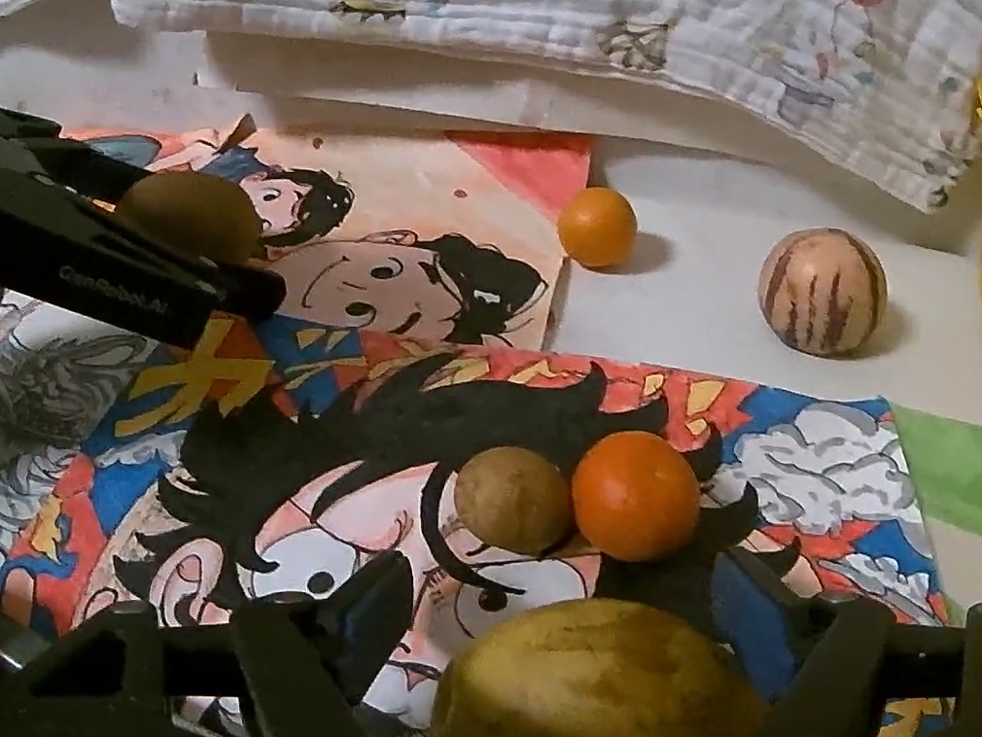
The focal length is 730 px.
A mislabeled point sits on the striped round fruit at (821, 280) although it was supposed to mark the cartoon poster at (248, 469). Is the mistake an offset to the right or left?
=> Right.
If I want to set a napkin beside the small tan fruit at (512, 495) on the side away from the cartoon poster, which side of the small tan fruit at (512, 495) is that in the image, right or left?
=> Right.
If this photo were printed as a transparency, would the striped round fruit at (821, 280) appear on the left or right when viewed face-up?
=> Right.
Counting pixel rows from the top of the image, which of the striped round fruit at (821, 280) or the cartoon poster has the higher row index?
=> The cartoon poster.
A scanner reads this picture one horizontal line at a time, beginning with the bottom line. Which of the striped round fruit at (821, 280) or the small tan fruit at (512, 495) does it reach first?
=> The small tan fruit.
